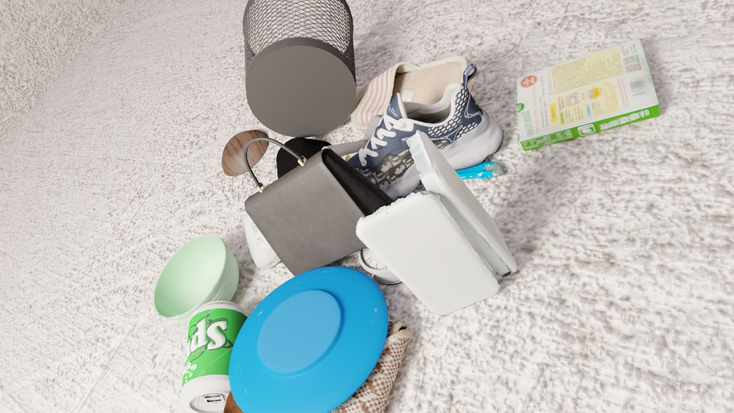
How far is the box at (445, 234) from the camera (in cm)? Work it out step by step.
Edge pixels: (408, 138), (514, 272)
Physical size across the line of sight ≈ 19.2 cm
Apparent size = sqrt((514 - 408)^2 + (272 - 138)^2) = 171 px
Focal length ≈ 530 px
Distance from the camera = focal length * physical size / apparent size = 530 * 19.2 / 171 = 59.5 cm
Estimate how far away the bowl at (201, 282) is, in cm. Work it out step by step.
Edge pixels: (157, 280), (239, 280)
Physical size across the line of sight ≈ 13.3 cm
Apparent size = 239 - 157 = 82 px
Distance from the camera = focal length * physical size / apparent size = 530 * 13.3 / 82 = 86.0 cm
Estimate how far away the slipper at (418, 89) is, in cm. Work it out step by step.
Edge pixels: (354, 107), (470, 62)
Physical size across the line of sight ≈ 20.0 cm
Apparent size = sqrt((470 - 354)^2 + (107 - 62)^2) = 124 px
Distance from the camera = focal length * physical size / apparent size = 530 * 20.0 / 124 = 85.5 cm
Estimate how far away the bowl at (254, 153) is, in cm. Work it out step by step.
Edge pixels: (265, 132), (224, 173)
Physical size across the line of sight ≈ 11.9 cm
Apparent size = sqrt((265 - 224)^2 + (173 - 132)^2) = 58 px
Distance from the camera = focal length * physical size / apparent size = 530 * 11.9 / 58 = 108.7 cm
